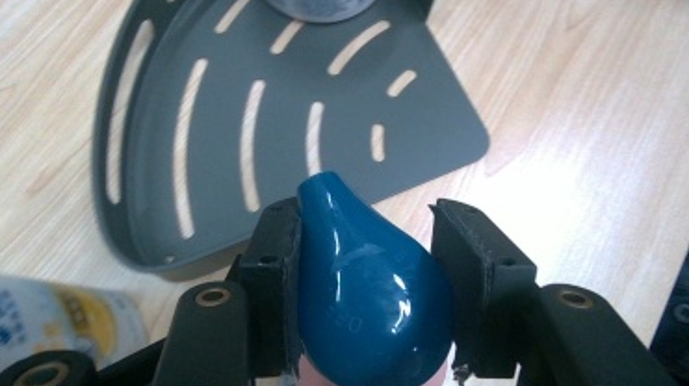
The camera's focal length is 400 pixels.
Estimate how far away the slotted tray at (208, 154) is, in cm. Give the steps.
Physical span: about 21.5 cm
Opposite edges: (94, 155), (431, 39)
Apparent span = sqrt((431 - 94)^2 + (155 - 39)^2) = 356 px
Distance = focal length * physical span / apparent span = 400 * 21.5 / 356 = 24.2 cm
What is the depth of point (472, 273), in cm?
8.2
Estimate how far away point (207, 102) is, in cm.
24.9
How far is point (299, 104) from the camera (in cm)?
25.1
